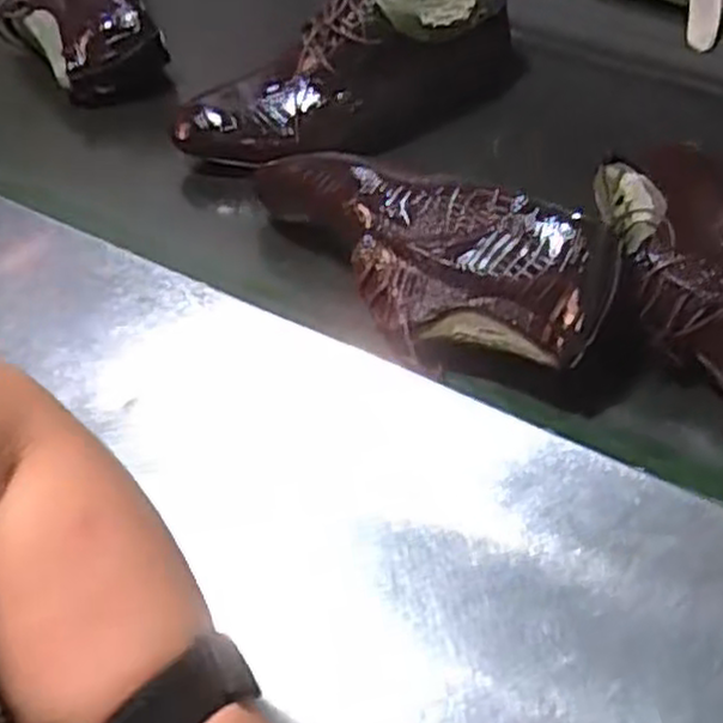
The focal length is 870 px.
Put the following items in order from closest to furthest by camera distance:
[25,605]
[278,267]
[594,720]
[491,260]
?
[25,605], [594,720], [491,260], [278,267]

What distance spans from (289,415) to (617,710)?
9.50 inches

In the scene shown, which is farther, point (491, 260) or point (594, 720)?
point (491, 260)

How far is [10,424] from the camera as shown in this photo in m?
0.288

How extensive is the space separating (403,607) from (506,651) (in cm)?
5.8

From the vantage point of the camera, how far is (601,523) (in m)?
0.476

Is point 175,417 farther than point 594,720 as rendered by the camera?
Yes

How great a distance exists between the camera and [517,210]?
1.715ft

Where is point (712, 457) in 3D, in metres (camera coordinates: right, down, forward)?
(0.216, 0.059, 0.527)

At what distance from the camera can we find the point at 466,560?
0.474 meters

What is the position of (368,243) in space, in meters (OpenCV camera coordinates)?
(0.004, -0.076, 0.565)

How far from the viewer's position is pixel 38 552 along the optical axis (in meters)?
0.278

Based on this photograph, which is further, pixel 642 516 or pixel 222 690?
pixel 642 516

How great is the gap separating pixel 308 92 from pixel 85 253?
0.221 m

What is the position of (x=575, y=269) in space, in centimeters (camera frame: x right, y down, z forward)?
(12.6, -5.4, 50.9)

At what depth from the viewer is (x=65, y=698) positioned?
277 mm

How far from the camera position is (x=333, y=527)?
1.595 ft

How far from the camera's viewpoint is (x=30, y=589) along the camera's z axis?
0.903 feet

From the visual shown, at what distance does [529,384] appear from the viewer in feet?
1.844

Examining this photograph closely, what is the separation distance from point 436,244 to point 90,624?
33.2cm

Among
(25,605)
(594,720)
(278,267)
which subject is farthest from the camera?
(278,267)

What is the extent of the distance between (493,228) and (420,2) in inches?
10.28

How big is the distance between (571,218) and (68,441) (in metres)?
0.325
